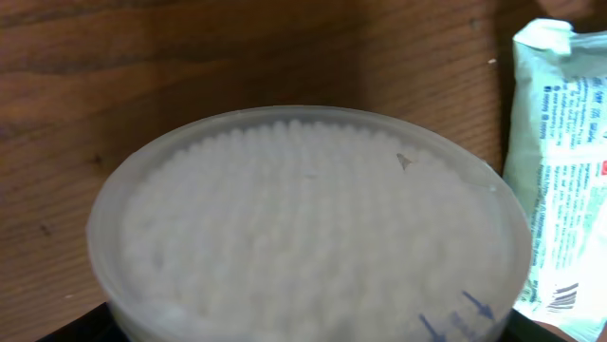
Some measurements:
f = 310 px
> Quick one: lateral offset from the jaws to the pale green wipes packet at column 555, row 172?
3.2 inches to the right
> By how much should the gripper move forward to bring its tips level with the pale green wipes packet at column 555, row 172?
approx. 0.7 inches
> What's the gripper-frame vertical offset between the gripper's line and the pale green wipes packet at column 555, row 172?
1.1 inches up
